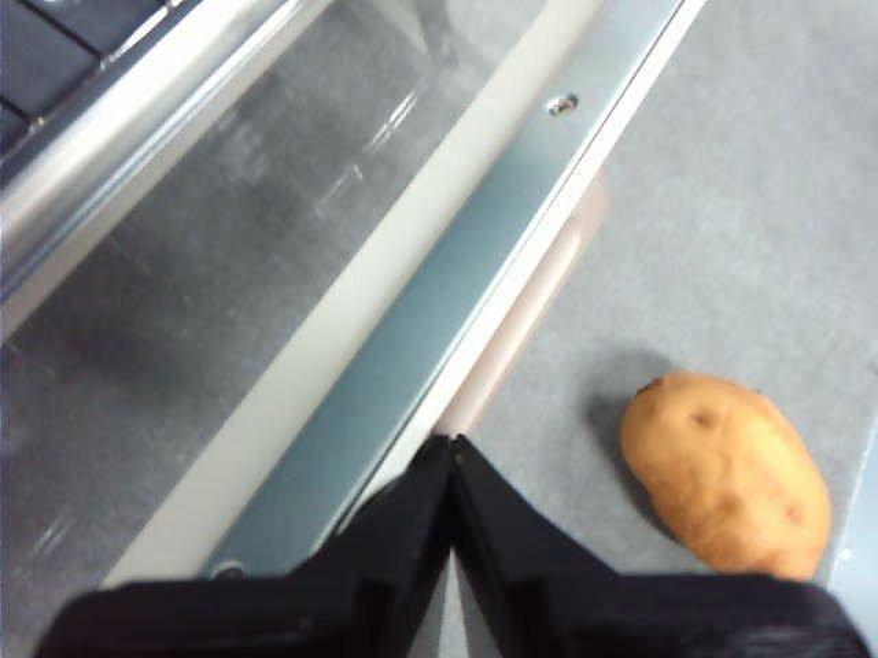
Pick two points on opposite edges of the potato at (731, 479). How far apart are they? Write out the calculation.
Physical size: about 6.2 cm
Edge pixels: (666, 523), (797, 435)
Apparent size = sqrt((797 - 666)^2 + (523 - 435)^2) = 158 px
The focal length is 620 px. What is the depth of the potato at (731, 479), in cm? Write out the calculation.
Depth = focal length * physical size / apparent size = 620 * 6.2 / 158 = 24.3 cm
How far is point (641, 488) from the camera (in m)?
0.272
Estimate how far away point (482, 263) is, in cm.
11.6
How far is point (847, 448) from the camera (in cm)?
30.3
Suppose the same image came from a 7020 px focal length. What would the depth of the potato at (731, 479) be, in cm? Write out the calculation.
Depth = focal length * physical size / apparent size = 7020 * 6.2 / 158 = 275.5 cm
